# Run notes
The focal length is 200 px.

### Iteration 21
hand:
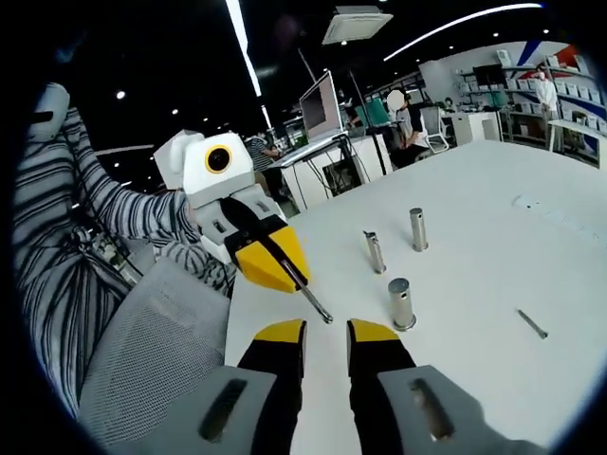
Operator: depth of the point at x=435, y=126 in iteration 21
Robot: approx. 79.5 in
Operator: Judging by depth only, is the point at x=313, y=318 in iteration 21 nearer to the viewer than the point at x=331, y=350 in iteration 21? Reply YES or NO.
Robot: NO

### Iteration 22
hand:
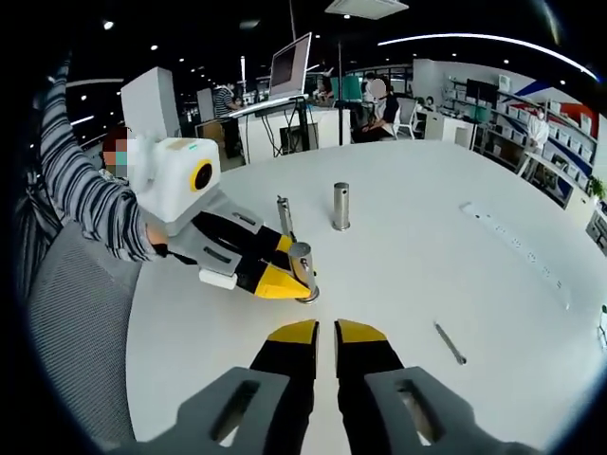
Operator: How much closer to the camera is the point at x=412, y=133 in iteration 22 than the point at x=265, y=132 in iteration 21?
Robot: 84.8 in

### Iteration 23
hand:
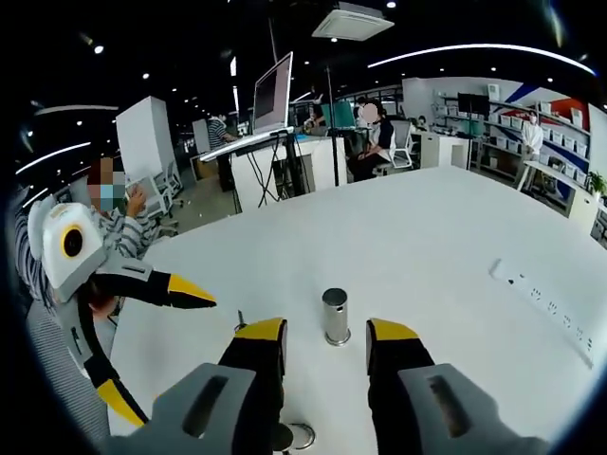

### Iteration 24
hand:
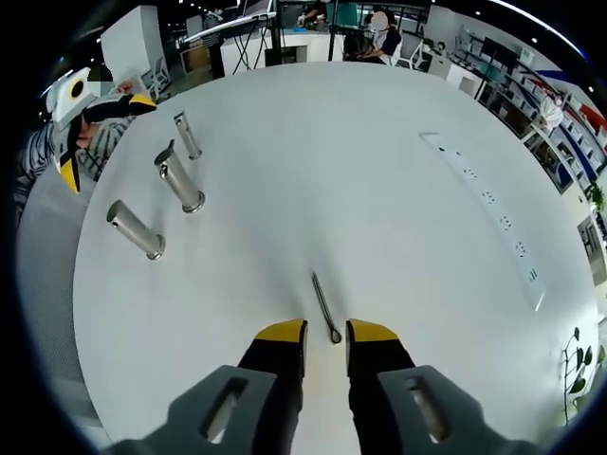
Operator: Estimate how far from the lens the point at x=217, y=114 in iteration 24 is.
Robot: approx. 10.2 in
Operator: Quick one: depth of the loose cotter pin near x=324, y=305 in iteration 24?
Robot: approx. 5.2 in

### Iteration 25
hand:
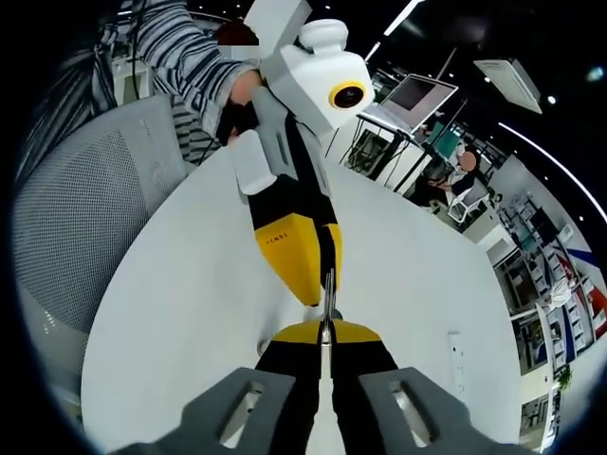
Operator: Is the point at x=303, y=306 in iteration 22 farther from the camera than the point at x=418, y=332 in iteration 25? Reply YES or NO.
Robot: NO
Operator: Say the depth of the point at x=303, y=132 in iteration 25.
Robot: approx. 5.8 in

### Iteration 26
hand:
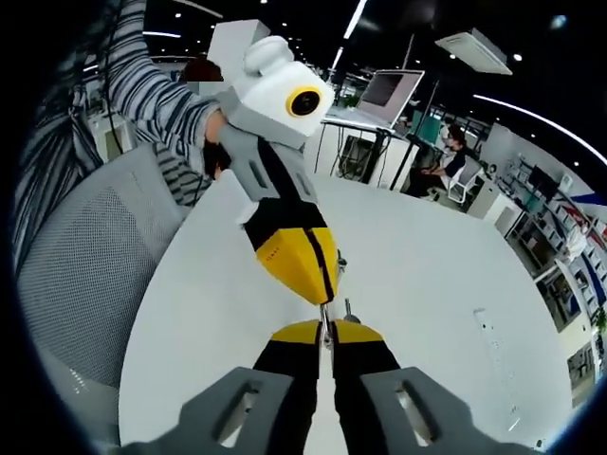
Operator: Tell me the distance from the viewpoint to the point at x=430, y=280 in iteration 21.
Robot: approx. 8.7 in
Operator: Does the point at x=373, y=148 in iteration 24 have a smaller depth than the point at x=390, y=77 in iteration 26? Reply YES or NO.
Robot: YES
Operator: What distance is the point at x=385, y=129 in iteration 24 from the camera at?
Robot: approx. 9.5 in
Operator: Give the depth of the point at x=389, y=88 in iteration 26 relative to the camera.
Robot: approx. 21.5 in
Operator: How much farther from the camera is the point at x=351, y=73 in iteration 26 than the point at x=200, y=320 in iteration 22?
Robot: 129.4 in
